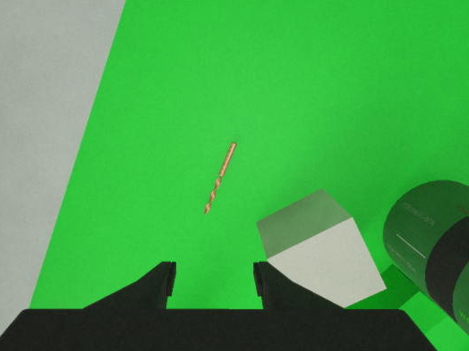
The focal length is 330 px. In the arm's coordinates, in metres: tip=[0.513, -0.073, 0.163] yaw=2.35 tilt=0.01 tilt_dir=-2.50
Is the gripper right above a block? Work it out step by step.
Block: at (320, 249)
Spot straight below the gripper: (214, 205)
Error right in the picture ≈ 0.054 m
Error up in the picture ≈ -0.006 m
Picture right, in the arm's axes = (cos(yaw), sin(yaw)) = (cos(2.35), sin(2.35)) = (-0.703, 0.711)
Picture up, in the arm's axes = (-sin(yaw), cos(yaw)) = (-0.711, -0.703)
Move = error right * picture right + error up * picture up = 0.054 * (-0.703, 0.711) + (-0.006) * (-0.711, -0.703) = (-0.034, 0.043) m
Goal = tip + move = (0.513, -0.073) + (-0.034, 0.043) = (0.479, -0.030) m
Distance to move = sqrt((-0.034)^2 + 0.043^2) = 0.055 m
Lined up (within 0.02 m)? 0.055 >= 0.02, so no
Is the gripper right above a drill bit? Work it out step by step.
Drill bit: at (221, 175)
Spot straight below the gripper: (214, 205)
Error right in the picture ≈ 0.004 m
Error up in the picture ≈ 0.021 m
Picture right, in the arm's axes = (cos(yaw), sin(yaw)) = (cos(2.35), sin(2.35)) = (-0.703, 0.711)
Picture up, in the arm's axes = (-sin(yaw), cos(yaw)) = (-0.711, -0.703)
Move = error right * picture right + error up * picture up = 0.004 * (-0.703, 0.711) + 0.021 * (-0.711, -0.703) = (-0.018, -0.012) m
Goal = tip + move = (0.513, -0.073) + (-0.018, -0.012) = (0.495, -0.085) m
Distance to move = sqrt((-0.018)^2 + (-0.012)^2) = 0.022 m
Lined up (within 0.02 m)? 0.022 >= 0.02, so no
